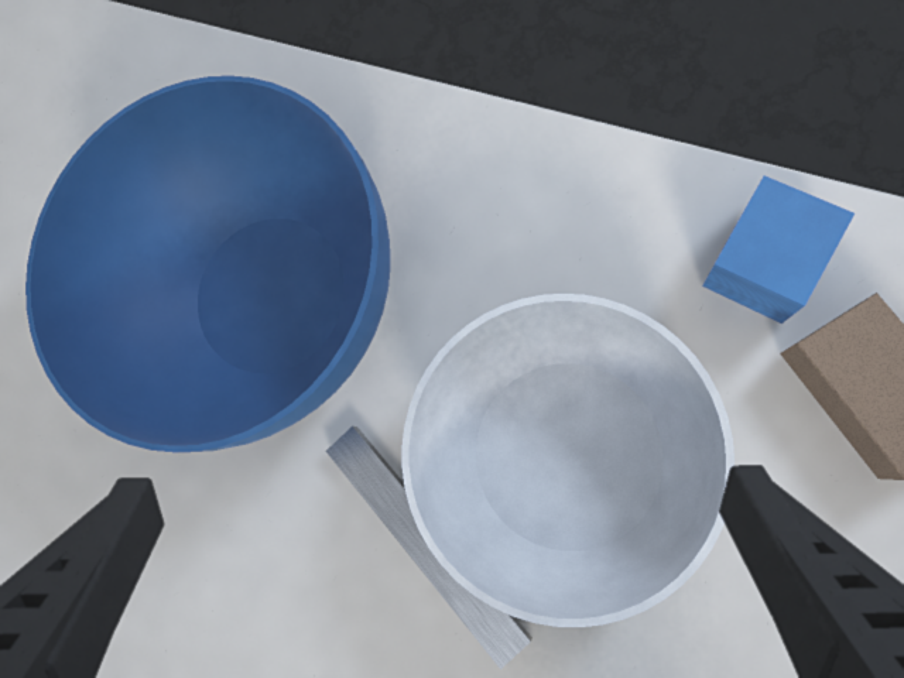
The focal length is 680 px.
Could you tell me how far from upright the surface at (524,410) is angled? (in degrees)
90
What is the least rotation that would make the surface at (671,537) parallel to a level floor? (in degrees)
69
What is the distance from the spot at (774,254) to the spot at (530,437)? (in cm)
17.4
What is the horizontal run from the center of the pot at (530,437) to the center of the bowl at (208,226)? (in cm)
23.3
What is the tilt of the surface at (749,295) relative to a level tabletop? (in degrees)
90
